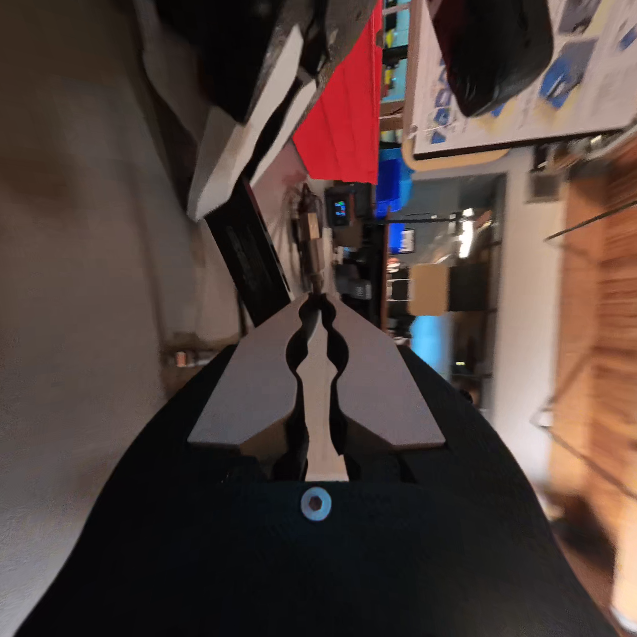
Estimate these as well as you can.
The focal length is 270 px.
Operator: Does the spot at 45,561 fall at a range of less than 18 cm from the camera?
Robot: Yep
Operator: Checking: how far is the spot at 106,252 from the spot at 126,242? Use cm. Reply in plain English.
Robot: About 1.1 cm apart.
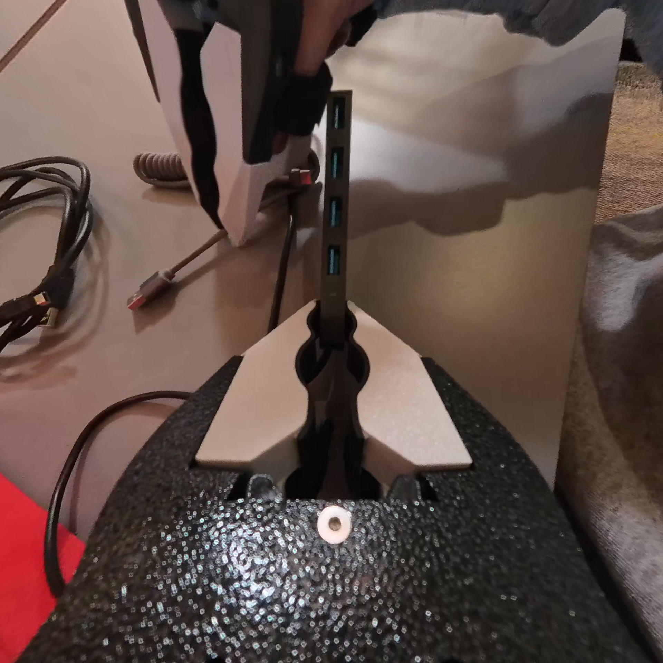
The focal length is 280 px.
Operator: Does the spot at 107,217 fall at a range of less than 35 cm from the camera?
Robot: Yep
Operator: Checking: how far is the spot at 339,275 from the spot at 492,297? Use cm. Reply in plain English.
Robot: About 8.8 cm apart.
